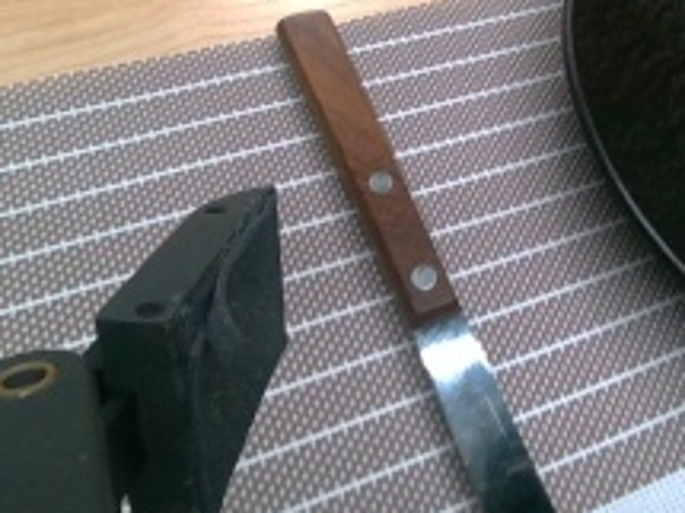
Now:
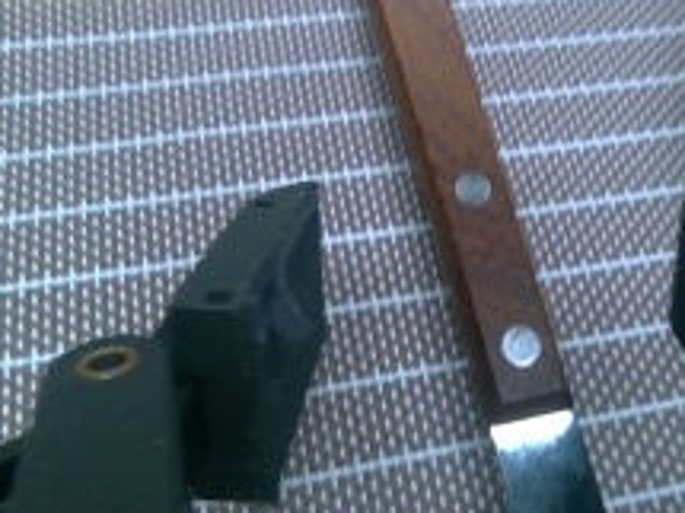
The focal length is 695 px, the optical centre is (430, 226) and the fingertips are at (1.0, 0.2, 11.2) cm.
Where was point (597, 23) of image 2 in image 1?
[455, 51]
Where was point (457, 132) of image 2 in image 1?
[365, 145]
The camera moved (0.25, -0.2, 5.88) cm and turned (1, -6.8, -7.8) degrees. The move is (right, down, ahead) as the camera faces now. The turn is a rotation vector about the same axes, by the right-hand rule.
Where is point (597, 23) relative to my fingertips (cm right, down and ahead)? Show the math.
In image 1: (455, 51)
Lens distortion: small
With the camera's turn undone = (455, 51) rotated by (-1, 6.8, 7.8) degrees = (561, 72)
Shift in y = 72 - 23 = 49 px
Pixels from centre = 72 - 226 = -154 px
Depth = (focal length · move down - pixels from centre · move ahead) / shift = (695 · (-0.2) - (-154) · 5.88) / 49 = (-139 - (-905.52)) / 49 = 766.52 / 49 = 15.6 cm
Right of the camera = (x - centre x) · depth / focal length = (597 - 430) · 15.6 / 695 = 3.7 cm
Down from the camera = (y - centre y) · depth / focal length = (23 - 226) · 15.6 / 695 = -4.6 cm
Offset = (right, down, depth) - fingertips = (3.7, -4.6, 15.6) - (1.0, 0.2, 11.2) = (2.7, -4.8, 4.4) cm
If I closed now, would that point be between the fingertips? no
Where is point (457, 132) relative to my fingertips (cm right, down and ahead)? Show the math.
In image 1: (365, 145)
Lens distortion: small
With the camera's turn undone = (365, 145) rotated by (-1, 6.8, 7.8) degrees = (458, 155)
Shift in y = 155 - 132 = 23 px
Pixels from centre = 155 - 226 = -71 px
Depth = (focal length · move down - pixels from centre · move ahead) / shift = (695 · (-0.2) - (-71) · 5.88) / 23 = (-139 - (-417.48)) / 23 = 278.48 / 23 = 12.1 cm
Right of the camera = (x - centre x) · depth / focal length = (457 - 430) · 12.1 / 695 = 0.5 cm
Down from the camera = (y - centre y) · depth / focal length = (132 - 226) · 12.1 / 695 = -1.6 cm
Offset = (right, down, depth) - fingertips = (0.5, -1.6, 12.1) - (1.0, 0.2, 11.2) = (-0.5, -1.8, 0.9) cm
If I closed now, would that point be between the fingertips? maybe
